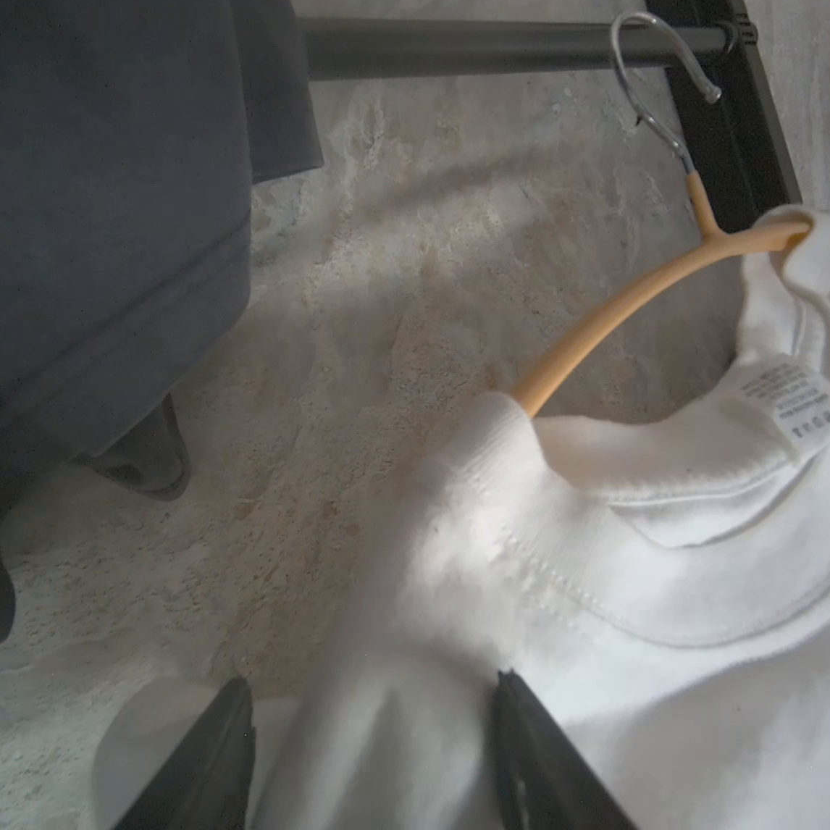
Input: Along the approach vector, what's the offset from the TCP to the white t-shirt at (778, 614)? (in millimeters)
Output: ~23 millimeters.
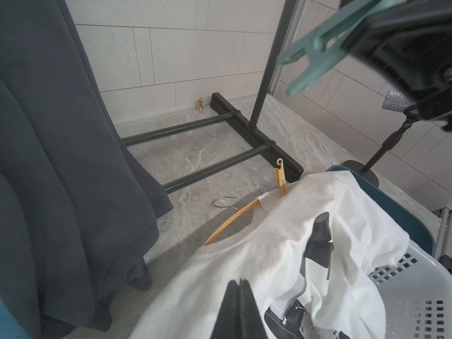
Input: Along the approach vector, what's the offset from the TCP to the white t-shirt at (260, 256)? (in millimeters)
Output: ~96 millimeters.
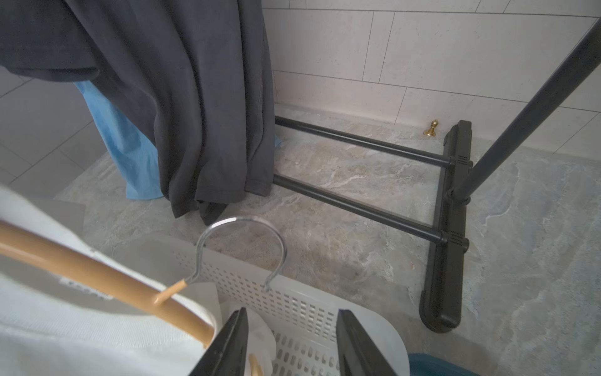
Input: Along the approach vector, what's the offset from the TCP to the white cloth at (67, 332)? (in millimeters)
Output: ~13 millimeters.
